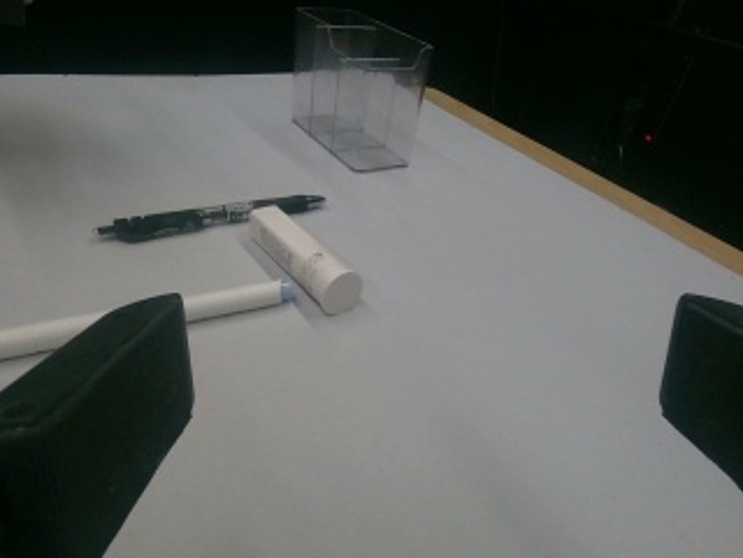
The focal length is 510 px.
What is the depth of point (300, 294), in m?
0.285
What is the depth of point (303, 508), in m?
0.184
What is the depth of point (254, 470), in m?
0.193
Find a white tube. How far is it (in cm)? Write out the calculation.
Location: (326, 277)
Opposite edges: (291, 271), (319, 243)
Size in the image = sqrt((319 - 291)^2 + (271 - 243)^2) = 40 px
Actual size ≈ 2.2 cm
Depth = focal length * actual size / size in the image = 510 * 2.2 / 40 = 28.1 cm
